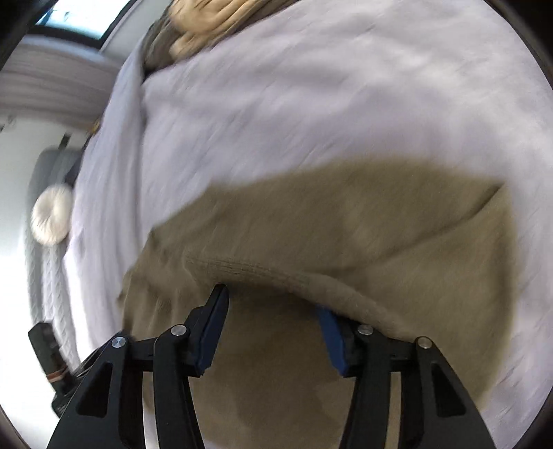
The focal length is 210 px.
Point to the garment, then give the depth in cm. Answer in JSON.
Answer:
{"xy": [345, 225], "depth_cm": 13.5}

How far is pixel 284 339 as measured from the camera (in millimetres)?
142

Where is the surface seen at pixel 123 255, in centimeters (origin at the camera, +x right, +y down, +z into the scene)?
(-29.5, 3.8, 34.8)

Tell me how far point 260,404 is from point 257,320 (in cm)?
8.3

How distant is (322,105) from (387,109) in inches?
2.06

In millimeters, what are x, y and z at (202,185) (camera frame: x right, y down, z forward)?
(-78, -57, 224)

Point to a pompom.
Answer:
(52, 221)

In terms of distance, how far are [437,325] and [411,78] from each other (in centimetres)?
17.4

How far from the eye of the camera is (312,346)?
0.434 ft

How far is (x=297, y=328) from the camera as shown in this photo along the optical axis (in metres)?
0.139

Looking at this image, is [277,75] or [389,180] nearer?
[389,180]

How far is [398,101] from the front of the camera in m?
0.110

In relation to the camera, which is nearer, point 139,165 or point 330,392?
point 330,392

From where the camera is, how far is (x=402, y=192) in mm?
114

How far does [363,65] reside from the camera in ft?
0.397

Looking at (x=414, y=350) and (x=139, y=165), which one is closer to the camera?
(x=414, y=350)

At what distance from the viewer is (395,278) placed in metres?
0.111

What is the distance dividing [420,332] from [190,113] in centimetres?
33.0

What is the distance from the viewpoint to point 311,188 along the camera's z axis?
0.151 metres
